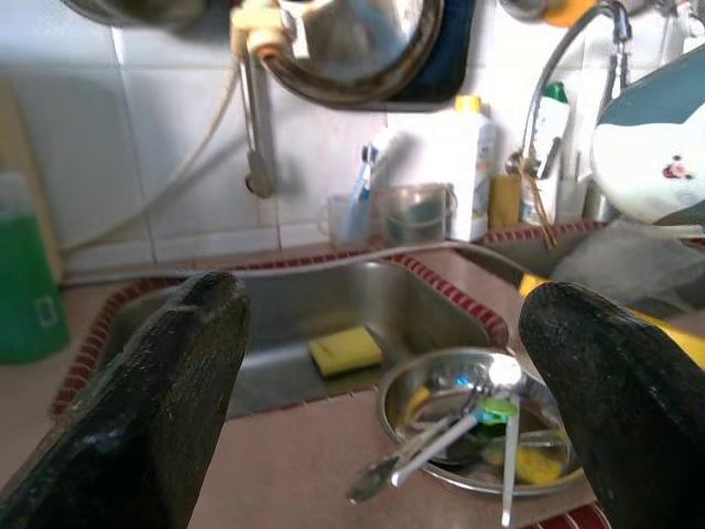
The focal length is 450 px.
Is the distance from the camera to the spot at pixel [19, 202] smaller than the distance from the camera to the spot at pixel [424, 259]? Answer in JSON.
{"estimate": true}
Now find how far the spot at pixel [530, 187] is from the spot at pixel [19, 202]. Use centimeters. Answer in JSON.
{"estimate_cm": 74.5}
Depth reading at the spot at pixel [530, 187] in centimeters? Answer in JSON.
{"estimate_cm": 80.2}
